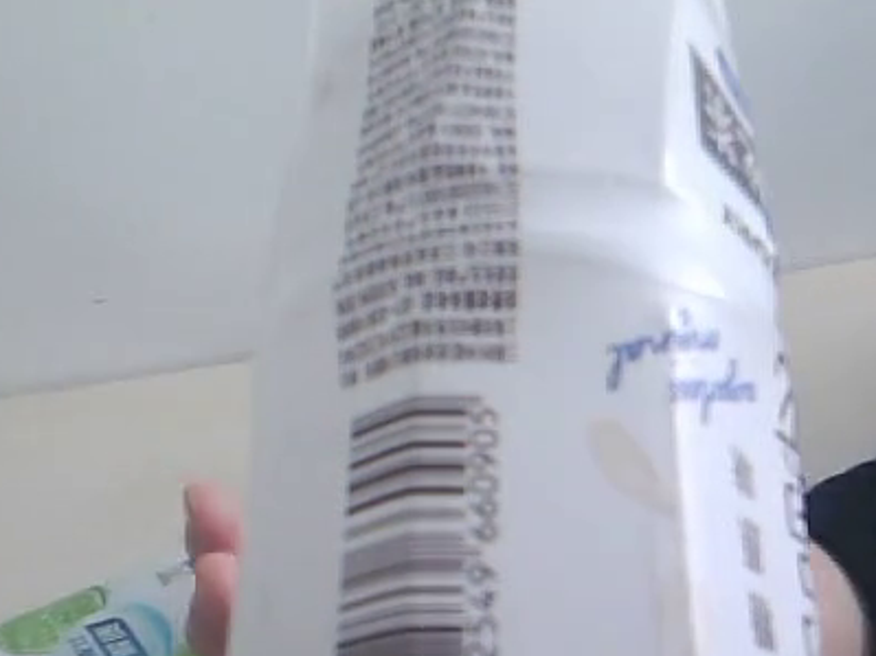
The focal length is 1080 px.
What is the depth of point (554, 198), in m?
0.106
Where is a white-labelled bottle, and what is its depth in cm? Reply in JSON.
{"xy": [530, 543], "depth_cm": 9.0}
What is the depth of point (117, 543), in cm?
45.0
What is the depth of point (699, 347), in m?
0.103
